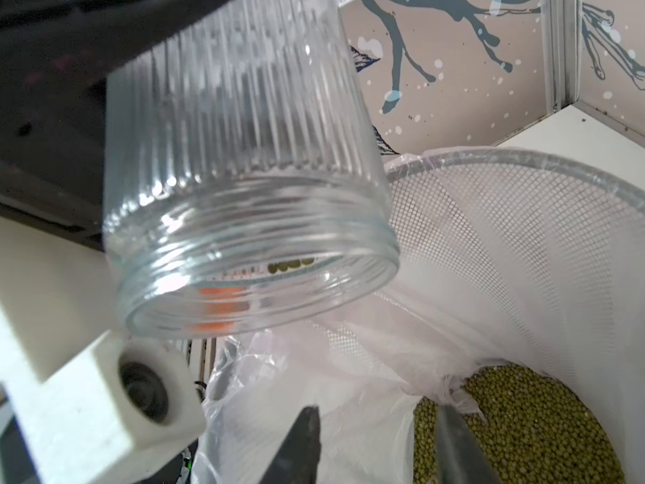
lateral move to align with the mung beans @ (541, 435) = Right: 14.9 centimeters.
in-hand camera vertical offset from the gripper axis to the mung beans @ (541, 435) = Down: 21.7 centimeters.
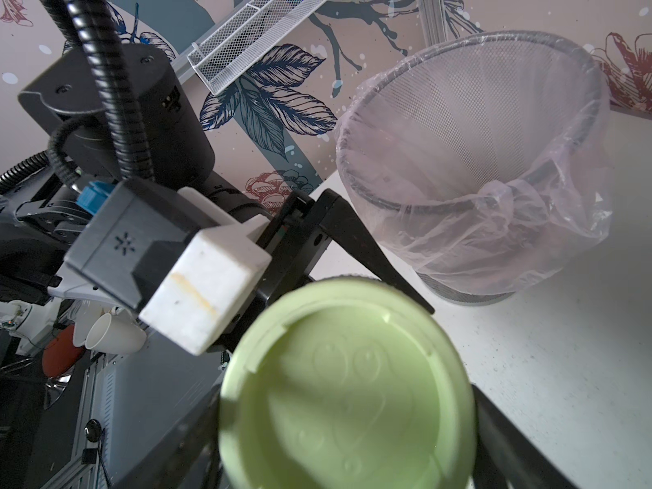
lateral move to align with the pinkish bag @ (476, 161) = Right: 20.5 centimeters.
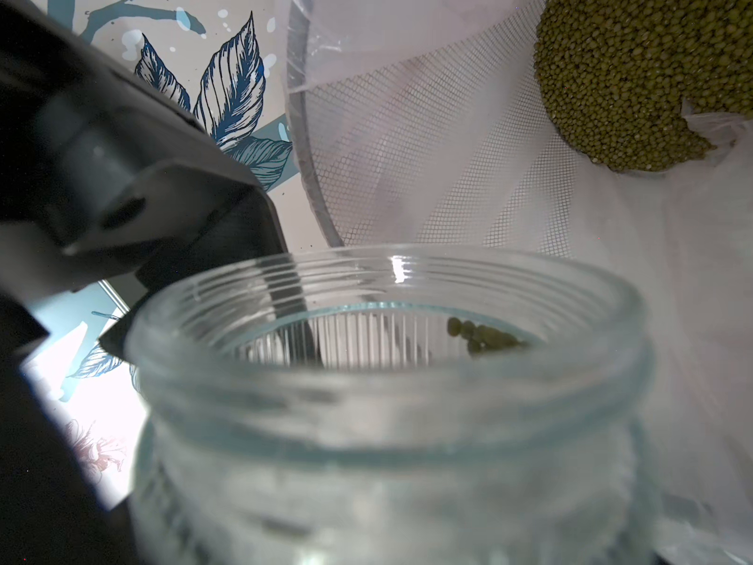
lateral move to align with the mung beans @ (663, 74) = Right: 21.6 centimeters.
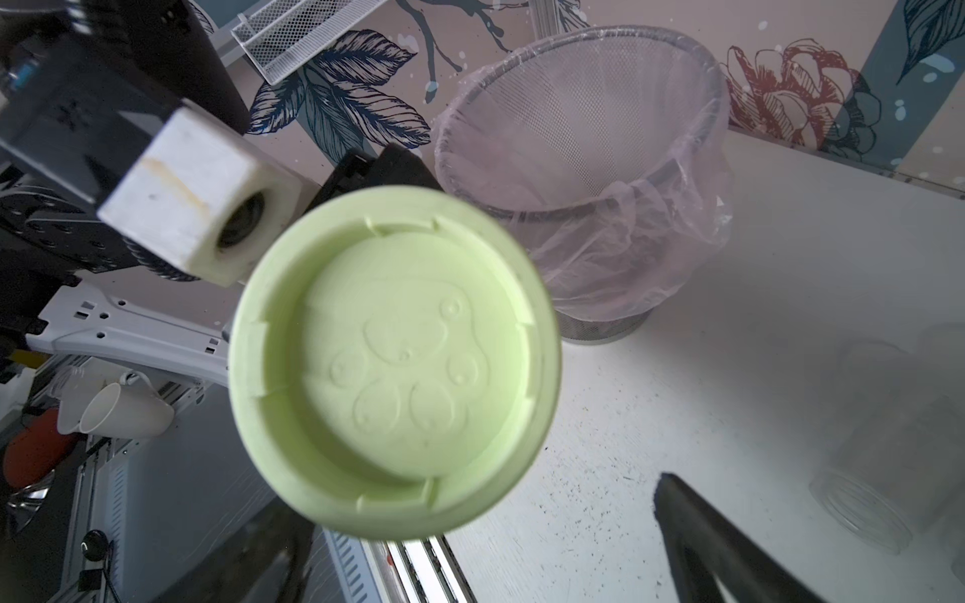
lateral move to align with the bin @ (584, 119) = Right: 11.5 centimeters.
